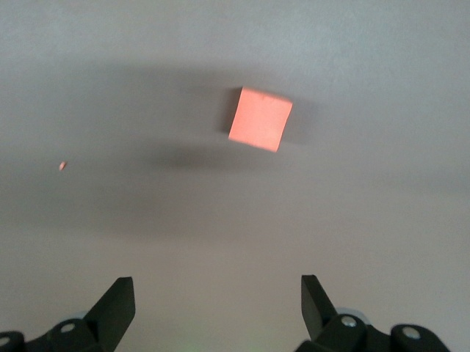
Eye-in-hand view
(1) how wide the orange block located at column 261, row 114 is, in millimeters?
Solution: Approximately 60 millimeters
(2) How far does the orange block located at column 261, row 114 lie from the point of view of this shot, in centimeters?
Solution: Approximately 34.1 centimeters
